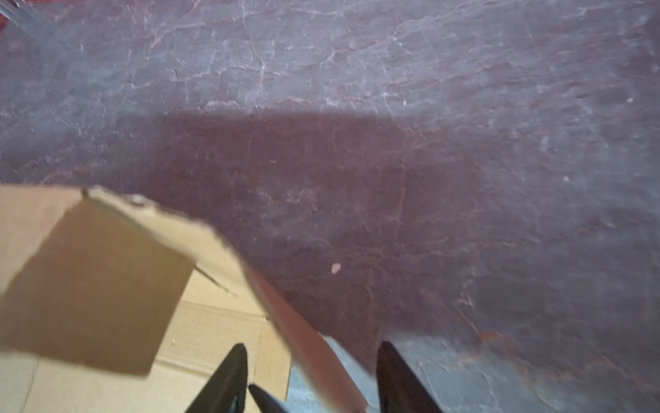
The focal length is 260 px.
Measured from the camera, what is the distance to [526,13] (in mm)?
213

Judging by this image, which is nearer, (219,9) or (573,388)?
(573,388)

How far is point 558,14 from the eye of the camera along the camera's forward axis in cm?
20.8

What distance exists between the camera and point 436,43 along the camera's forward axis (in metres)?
0.222

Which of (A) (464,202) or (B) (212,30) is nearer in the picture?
(A) (464,202)

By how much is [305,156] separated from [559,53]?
0.622 ft

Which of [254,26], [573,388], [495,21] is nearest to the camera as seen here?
[573,388]

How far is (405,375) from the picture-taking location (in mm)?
77

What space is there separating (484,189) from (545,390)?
10.6 cm

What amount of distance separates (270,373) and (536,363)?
15.2 cm

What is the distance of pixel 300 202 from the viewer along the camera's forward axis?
0.669ft

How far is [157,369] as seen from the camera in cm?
18.5

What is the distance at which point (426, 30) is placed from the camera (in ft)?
0.748

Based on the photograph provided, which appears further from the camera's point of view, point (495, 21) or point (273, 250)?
point (495, 21)

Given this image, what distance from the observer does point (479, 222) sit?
0.176 m

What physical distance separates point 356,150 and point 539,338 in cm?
15.2

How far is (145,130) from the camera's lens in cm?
26.4

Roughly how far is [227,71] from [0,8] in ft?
1.879

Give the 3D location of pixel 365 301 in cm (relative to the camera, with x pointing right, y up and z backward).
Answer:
(2.2, -5.8, -17.4)

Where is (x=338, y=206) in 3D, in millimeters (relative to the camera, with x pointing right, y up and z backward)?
(5, 0, -197)

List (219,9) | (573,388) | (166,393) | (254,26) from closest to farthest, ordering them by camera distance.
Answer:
(573,388)
(166,393)
(254,26)
(219,9)

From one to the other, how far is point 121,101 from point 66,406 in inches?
11.04

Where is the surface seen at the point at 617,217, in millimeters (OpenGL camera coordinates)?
(161, -6, -163)
